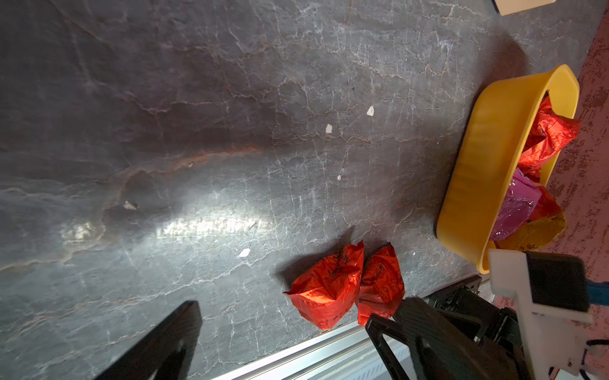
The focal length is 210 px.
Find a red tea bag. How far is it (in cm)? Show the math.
Position in the image: (322, 293)
Opposite edges: (300, 313), (362, 265)
Size in the image = √((362 − 300)² + (313 − 265)²) = 78 px
True size ≈ 6.9 cm
Depth = focal length × true size ÷ size in the image = 210 × 6.9 ÷ 78 = 18.6 cm
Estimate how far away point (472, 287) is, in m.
0.46
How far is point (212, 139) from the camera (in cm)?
13.4
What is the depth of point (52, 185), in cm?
10.4
